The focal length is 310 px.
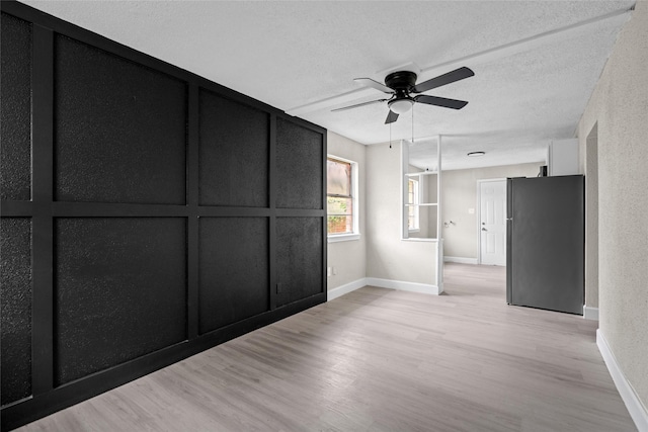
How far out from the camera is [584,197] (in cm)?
369

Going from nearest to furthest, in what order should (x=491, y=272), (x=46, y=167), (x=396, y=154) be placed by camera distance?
(x=46, y=167)
(x=396, y=154)
(x=491, y=272)

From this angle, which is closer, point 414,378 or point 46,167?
point 46,167

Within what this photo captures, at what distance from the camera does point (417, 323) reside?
11.5 ft

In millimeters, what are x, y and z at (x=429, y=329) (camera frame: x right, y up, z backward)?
(1125, -1206, -3330)

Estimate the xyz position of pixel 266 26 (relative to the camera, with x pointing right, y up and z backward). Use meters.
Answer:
(-0.37, 1.22, -2.02)

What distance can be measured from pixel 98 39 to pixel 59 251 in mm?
1435

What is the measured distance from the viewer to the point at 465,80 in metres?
2.81

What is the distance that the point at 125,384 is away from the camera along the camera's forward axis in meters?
2.25

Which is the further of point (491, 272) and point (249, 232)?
point (491, 272)

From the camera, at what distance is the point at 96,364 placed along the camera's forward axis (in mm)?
2133

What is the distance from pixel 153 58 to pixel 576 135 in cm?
531

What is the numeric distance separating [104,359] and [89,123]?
5.32 feet

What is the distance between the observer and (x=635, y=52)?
6.01ft

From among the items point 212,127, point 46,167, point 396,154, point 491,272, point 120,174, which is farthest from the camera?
point 491,272

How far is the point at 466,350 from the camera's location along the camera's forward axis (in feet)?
9.21

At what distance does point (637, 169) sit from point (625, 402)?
1.47 metres

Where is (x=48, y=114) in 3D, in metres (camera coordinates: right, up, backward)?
(-1.68, 0.62, -1.91)

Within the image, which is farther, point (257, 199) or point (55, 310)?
point (257, 199)

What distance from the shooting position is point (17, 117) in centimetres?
181

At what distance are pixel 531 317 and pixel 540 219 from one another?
122cm

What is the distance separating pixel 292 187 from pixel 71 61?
90.9 inches

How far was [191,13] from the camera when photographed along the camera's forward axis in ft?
6.19
